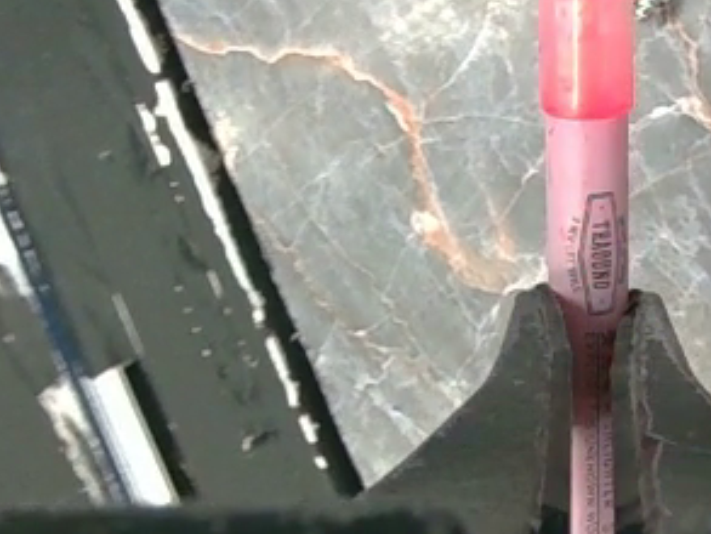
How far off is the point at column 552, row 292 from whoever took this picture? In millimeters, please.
139 mm
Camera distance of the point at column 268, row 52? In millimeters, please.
249 mm
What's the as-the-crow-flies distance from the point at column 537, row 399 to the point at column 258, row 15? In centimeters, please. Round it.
17 cm
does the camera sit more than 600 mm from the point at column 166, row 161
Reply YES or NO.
NO
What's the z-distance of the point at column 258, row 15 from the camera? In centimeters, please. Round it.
25 cm
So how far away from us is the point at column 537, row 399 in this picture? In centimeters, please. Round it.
10 cm
